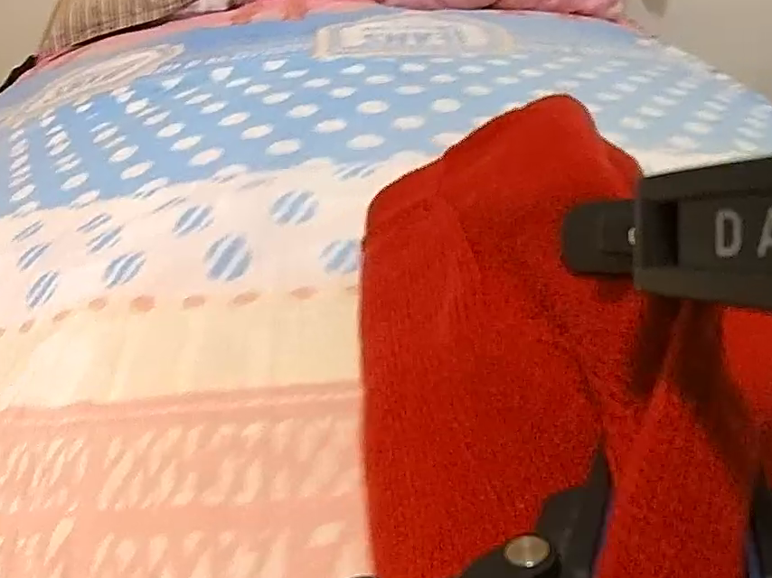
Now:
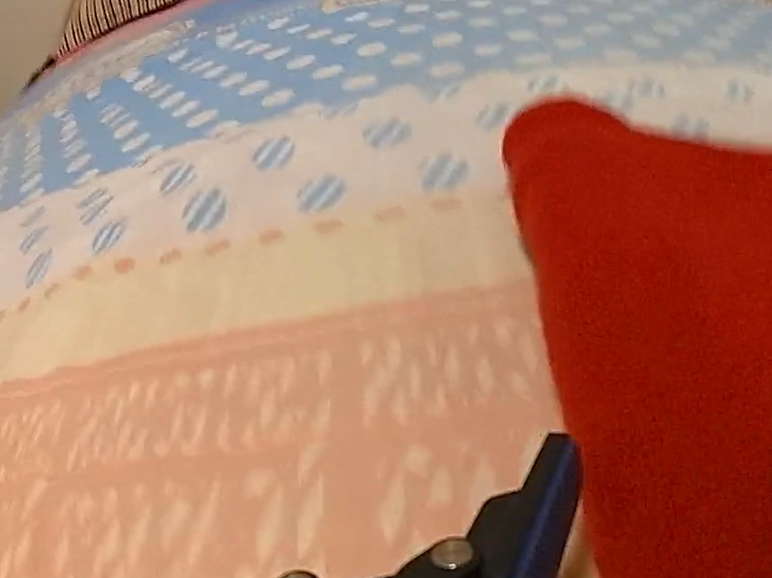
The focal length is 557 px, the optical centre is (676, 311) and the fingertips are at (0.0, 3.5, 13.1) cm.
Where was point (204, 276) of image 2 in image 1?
[236, 327]
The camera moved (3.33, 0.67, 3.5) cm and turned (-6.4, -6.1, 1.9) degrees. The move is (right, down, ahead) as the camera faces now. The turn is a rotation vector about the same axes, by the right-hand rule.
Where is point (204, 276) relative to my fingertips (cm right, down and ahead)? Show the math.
In image 1: (236, 327)
Lens distortion: too large to triangulate
Depth by eye ≈ 19.2 cm
Right of the camera ≈ -22.3 cm
Down from the camera ≈ -1.7 cm
From the fingertips = (right, down, depth) − fingertips = (-22.3, -1.7, 19.2) − (0.0, 3.5, 13.1) = (-22.3, -5.2, 6.1) cm
Between the fingers? no
